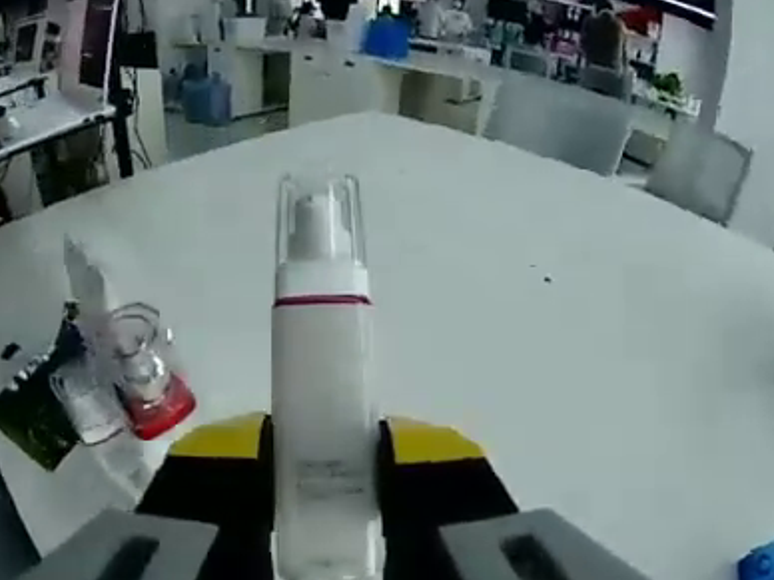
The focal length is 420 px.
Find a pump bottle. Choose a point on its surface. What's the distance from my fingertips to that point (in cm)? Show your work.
Where the fingertips would meet: at (366, 403), depth ≈ 12.8 cm
Pump bottle: at (324, 373), depth ≈ 10.3 cm
Forward = object depth - fingertip depth = 10.3 - 12.8 = -2.5 cm
Right of the fingertips ≈ -1.3 cm
Down from the fingertips ≈ -1.9 cm
Straight-line distance = √(forward² + right² + down²) = √((-2.5)² + (-1.3)² + (-1.9)²) = 3.4 cm
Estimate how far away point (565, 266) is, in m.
0.524
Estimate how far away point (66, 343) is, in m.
0.358
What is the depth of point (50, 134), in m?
0.598
